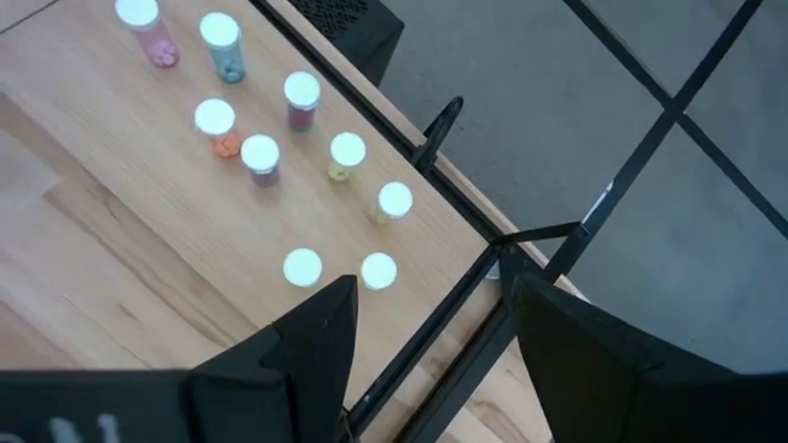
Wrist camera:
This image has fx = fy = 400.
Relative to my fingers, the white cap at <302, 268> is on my left.
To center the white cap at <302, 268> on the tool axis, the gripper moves 78mm left and 71mm down.
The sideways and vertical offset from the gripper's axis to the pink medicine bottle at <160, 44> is 196mm left and 78mm up.
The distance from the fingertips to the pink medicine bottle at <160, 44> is 320mm.
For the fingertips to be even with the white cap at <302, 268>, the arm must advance 153mm.
